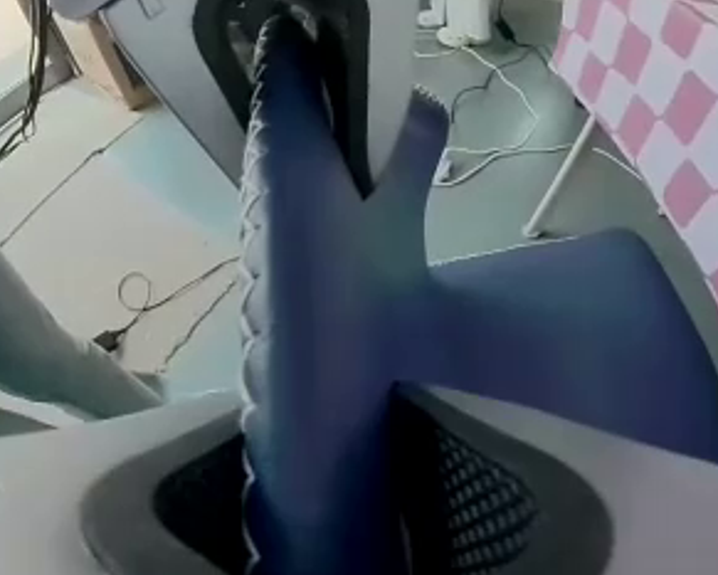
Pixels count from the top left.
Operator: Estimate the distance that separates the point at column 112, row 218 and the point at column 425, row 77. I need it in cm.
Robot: About 138.6cm
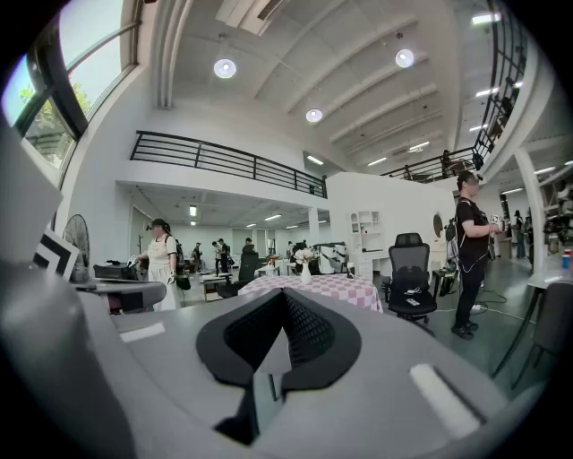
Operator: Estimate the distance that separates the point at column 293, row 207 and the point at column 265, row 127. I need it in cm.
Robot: About 303.9cm
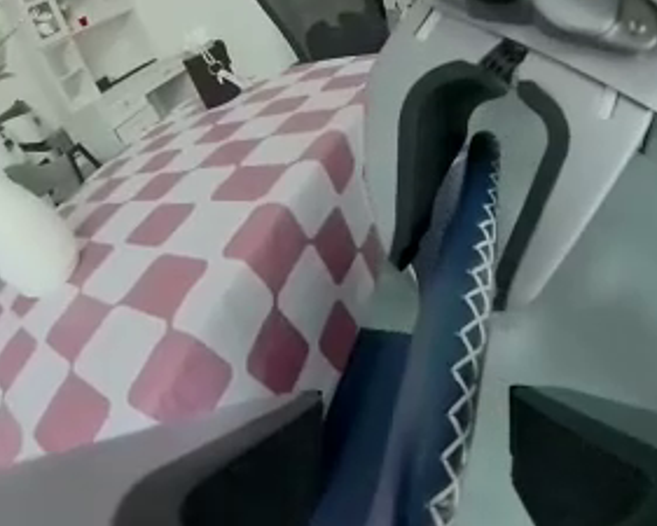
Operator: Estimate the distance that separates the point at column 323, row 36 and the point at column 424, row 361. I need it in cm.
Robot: About 148.3cm
